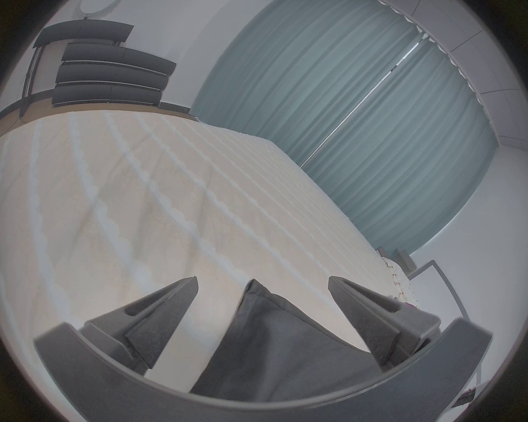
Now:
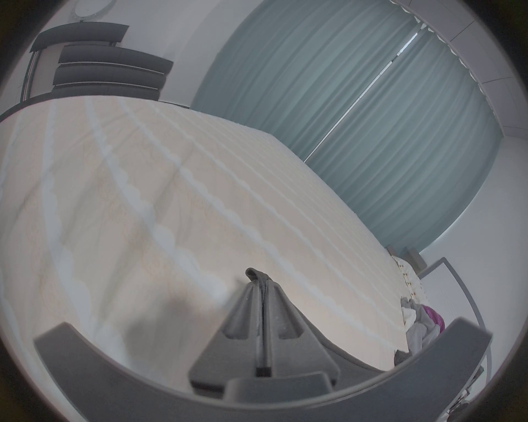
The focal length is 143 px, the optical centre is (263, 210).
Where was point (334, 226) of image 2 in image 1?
[325, 231]
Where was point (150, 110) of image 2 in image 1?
[167, 128]
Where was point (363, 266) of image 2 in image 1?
[350, 266]
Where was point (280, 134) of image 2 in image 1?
[279, 139]
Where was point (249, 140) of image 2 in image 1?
[252, 152]
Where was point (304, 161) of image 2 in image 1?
[301, 166]
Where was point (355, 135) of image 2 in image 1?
[351, 142]
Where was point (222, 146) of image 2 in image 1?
[232, 164]
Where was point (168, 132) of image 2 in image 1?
[189, 154]
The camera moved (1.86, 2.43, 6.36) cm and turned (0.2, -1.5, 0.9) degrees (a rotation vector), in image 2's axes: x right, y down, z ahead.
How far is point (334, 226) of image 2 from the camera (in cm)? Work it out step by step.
Same point in image 1: (325, 231)
Lens distortion: small
With the camera's turn undone = (325, 231) rotated by (-0.2, 1.5, -0.9) degrees = (330, 231)
Parallax in y = 231 - 226 = 5 px, too small to triangulate
Depth by eye: about 39.4 cm
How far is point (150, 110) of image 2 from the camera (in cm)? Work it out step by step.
Same point in image 1: (167, 128)
Lens distortion: too large to triangulate
Depth by eye: about 21.5 cm
